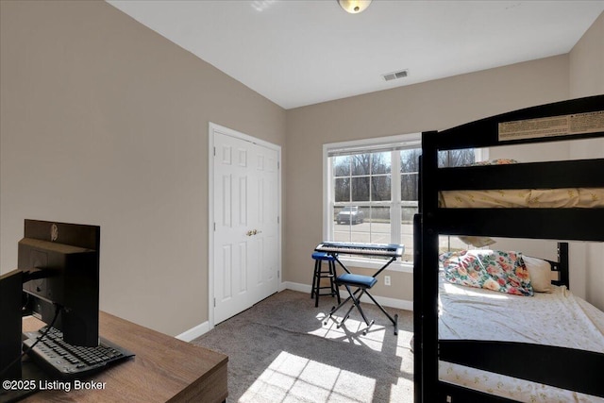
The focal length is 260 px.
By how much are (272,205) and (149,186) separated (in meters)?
1.90

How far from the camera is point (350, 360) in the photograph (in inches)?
89.7

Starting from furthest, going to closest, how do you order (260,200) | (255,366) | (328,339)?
1. (260,200)
2. (328,339)
3. (255,366)

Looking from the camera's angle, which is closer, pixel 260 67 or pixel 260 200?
pixel 260 67

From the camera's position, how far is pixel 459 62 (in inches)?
113

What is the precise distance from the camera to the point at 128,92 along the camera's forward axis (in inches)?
84.7

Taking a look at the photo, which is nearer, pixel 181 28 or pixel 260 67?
pixel 181 28

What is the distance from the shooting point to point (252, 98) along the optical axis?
3520 mm

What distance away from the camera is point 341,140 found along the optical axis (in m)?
3.83

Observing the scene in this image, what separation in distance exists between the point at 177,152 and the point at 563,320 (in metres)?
3.30

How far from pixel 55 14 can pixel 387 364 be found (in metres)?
3.54

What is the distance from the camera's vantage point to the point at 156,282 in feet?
7.66

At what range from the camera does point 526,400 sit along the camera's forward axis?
1.08 meters

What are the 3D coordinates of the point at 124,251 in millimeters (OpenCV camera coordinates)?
(-1423, 400, 2098)

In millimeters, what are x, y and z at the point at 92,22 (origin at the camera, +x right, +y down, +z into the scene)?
(-1537, -1313, 1920)

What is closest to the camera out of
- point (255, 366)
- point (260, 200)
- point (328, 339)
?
point (255, 366)

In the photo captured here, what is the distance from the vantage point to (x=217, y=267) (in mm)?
2992

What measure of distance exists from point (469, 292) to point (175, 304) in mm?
2725

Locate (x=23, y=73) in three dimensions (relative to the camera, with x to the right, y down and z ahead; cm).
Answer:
(-170, -78, 160)

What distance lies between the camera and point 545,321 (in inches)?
68.1

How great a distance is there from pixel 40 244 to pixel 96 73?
5.24ft

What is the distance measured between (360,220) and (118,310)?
2.90m

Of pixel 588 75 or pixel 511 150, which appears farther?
pixel 511 150
